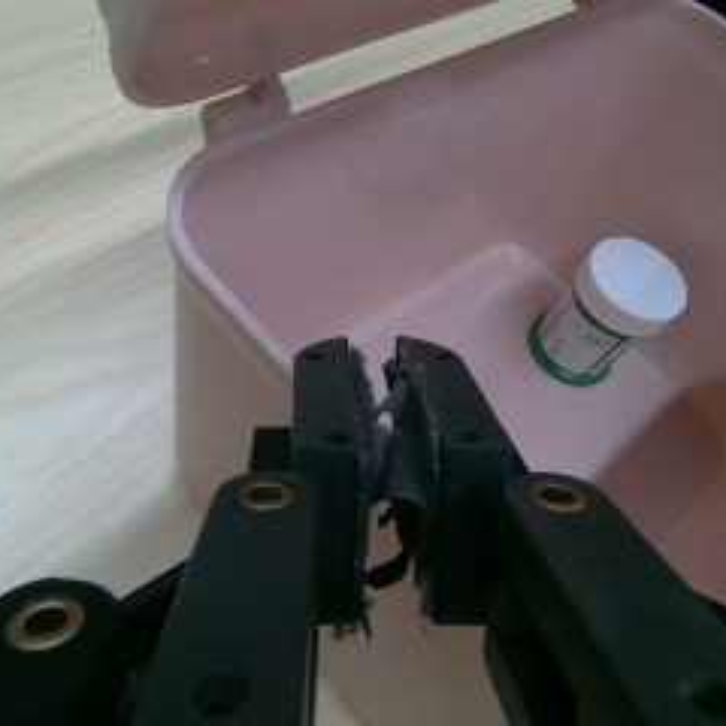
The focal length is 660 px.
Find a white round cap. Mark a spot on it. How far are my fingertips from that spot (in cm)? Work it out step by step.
Where the fingertips would meet: at (373, 406), depth ≈ 11.4 cm
White round cap: at (630, 288), depth ≈ 24.6 cm
Ahead = object depth - fingertip depth = 24.6 - 11.4 = 13.2 cm
Right of the fingertips ≈ 10.8 cm
Down from the fingertips ≈ -3.5 cm
Distance = √(ahead² + right² + down²) = √(13.2² + 10.8² + (-3.5)²) = 17.4 cm
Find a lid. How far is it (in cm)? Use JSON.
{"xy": [195, 49], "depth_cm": 12.7}
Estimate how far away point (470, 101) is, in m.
0.204
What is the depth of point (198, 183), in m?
0.131
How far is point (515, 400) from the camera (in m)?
0.280
